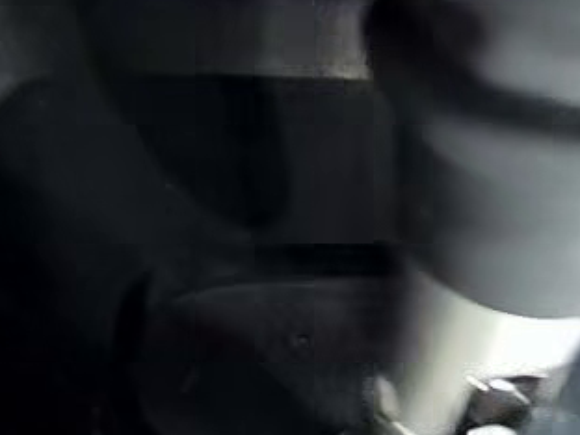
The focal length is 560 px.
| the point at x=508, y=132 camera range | 2.5 in |
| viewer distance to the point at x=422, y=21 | 2.7 in |
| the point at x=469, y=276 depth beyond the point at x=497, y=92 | 0.8 in |
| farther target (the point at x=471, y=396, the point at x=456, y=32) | the point at x=471, y=396 |
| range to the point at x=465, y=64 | 2.6 in |
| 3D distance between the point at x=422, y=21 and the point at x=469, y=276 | 1.5 in |
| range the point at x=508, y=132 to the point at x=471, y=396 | 2.9 in |
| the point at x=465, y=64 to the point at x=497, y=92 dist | 0.2 in |
